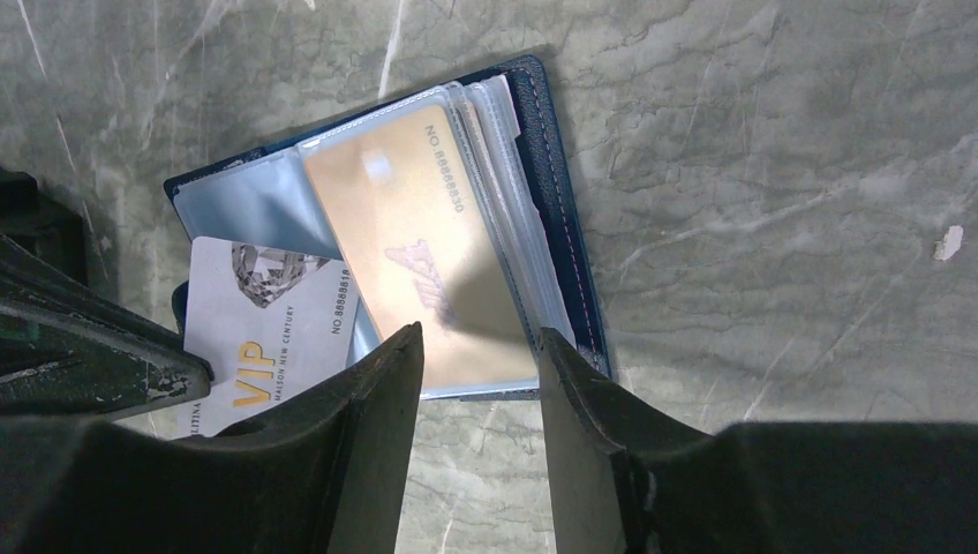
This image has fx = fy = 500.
The straight-line distance between the gripper tips and the card holder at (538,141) is 5.9 centimeters.
To line the gripper up with the pale credit card at (273,299), it needs to move 7.6 centimeters left.
The fingertips would draw level with the pale credit card at (273,299) after a forward move of 2.9 centimeters.
